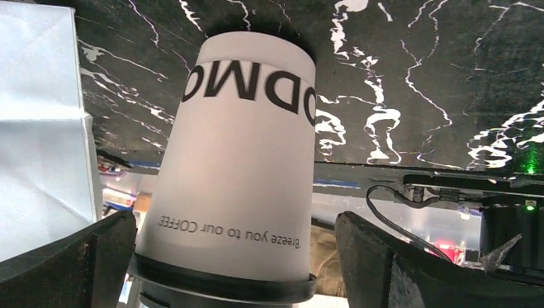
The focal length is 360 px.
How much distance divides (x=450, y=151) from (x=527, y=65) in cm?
11.1

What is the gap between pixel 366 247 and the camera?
0.112m

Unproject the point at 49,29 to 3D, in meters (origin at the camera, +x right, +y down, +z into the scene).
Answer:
(-0.101, -0.057, 0.159)

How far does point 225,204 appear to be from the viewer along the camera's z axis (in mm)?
130

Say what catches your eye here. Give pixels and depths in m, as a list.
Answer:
- takeout coffee cup (232, 163): 0.136 m

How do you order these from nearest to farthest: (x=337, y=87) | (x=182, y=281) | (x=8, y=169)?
(x=182, y=281)
(x=8, y=169)
(x=337, y=87)

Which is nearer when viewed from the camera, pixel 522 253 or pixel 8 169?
pixel 8 169

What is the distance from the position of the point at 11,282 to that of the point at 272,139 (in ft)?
0.319

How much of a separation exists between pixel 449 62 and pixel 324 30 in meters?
0.058

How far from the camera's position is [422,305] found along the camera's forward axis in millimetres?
77

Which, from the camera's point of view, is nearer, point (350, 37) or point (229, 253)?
point (229, 253)

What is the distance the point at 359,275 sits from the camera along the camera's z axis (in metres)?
0.118

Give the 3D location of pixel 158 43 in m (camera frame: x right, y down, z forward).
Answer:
(-0.062, -0.060, 0.194)

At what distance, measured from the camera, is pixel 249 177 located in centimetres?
13.5

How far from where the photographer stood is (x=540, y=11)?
5.09 inches

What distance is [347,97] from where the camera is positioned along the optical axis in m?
0.213

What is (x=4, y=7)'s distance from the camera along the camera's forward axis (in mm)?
151

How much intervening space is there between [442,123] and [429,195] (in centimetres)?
17.2
